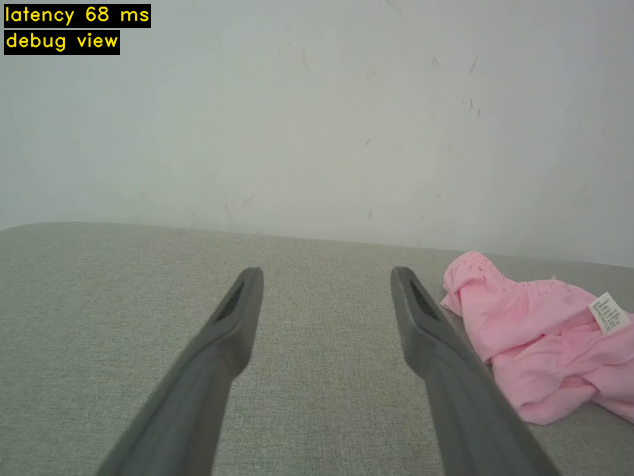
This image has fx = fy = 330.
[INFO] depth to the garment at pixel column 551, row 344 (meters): 0.242
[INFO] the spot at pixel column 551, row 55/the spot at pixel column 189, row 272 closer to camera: spot at pixel column 189, row 272
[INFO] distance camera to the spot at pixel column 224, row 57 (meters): 0.496
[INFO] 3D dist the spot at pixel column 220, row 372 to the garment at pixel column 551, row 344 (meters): 0.266
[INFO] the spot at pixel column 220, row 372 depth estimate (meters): 0.077
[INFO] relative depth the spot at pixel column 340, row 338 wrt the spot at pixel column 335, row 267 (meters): -0.114
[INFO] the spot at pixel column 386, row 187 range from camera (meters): 0.608
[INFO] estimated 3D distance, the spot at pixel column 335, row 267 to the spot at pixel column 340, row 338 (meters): 0.125
